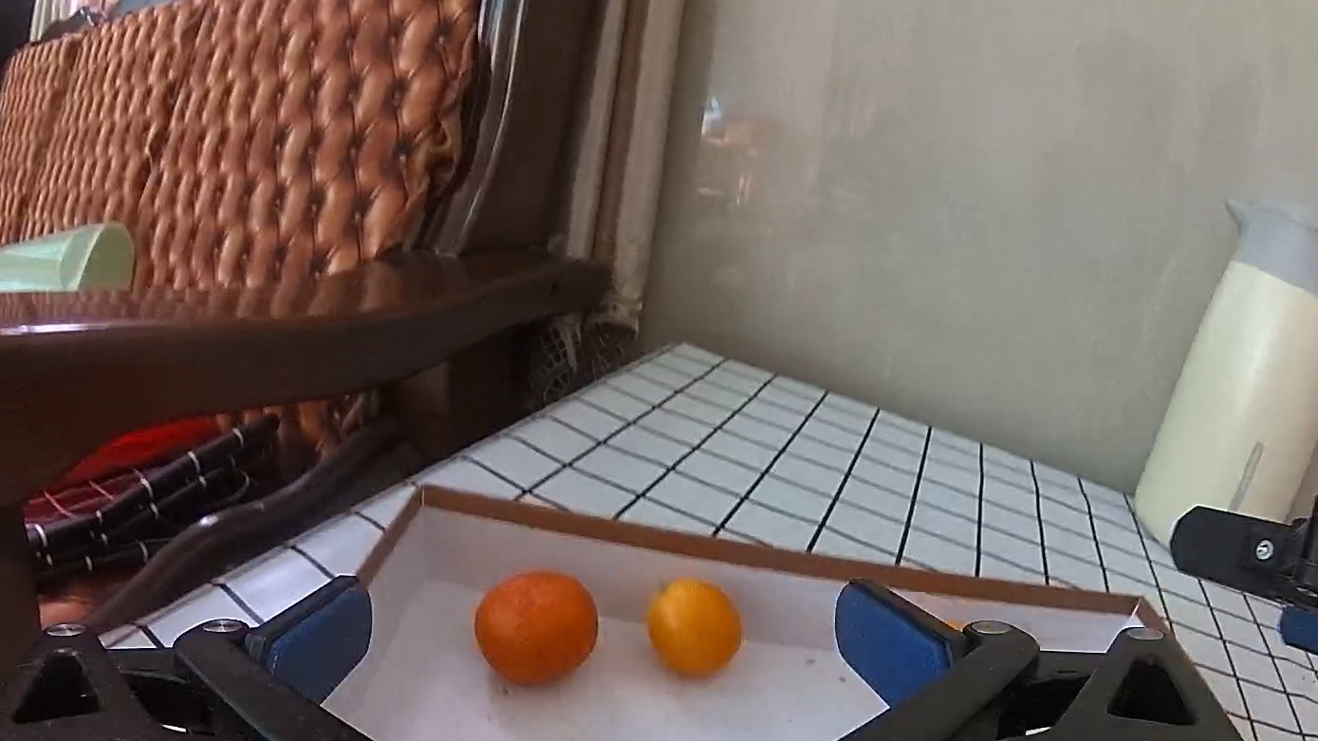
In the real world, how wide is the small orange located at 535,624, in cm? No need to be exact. 4 centimetres
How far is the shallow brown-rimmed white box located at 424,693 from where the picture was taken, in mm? 225 millimetres
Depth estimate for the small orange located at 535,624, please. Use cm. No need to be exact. 22 centimetres
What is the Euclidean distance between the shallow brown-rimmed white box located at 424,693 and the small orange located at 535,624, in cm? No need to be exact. 5 centimetres
